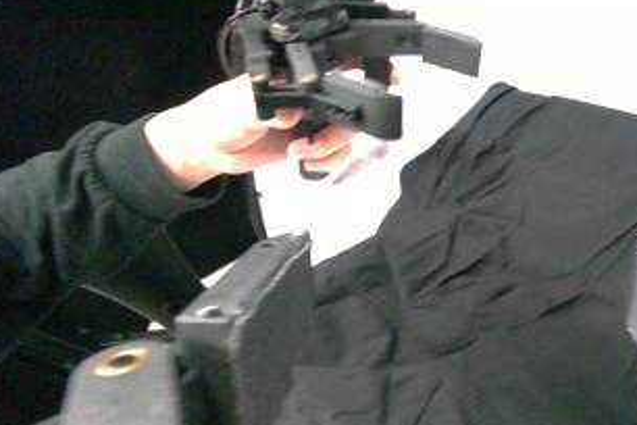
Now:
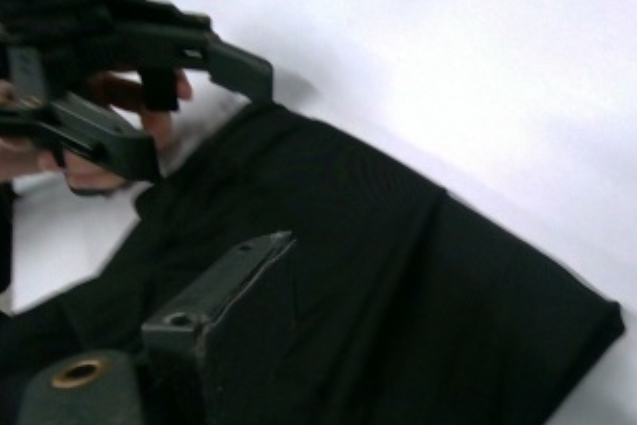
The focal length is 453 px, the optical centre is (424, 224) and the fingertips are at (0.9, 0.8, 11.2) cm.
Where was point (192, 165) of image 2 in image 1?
[453, 141]
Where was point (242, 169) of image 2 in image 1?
[501, 140]
